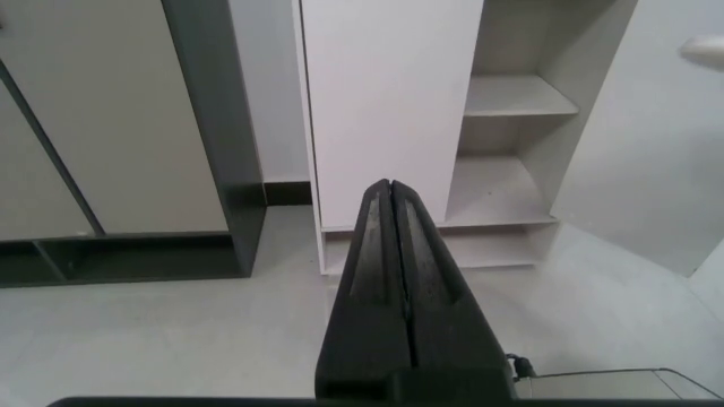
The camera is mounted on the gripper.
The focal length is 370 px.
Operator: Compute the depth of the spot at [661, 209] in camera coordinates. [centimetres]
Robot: 63.1 centimetres.
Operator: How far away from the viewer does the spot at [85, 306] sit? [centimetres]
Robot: 76.8 centimetres.
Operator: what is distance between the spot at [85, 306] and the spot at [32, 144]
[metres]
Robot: 0.359 metres.
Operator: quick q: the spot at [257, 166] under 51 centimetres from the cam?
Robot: Nope.
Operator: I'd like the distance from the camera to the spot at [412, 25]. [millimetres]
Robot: 527 millimetres.
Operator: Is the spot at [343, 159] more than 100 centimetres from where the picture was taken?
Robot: Nope.
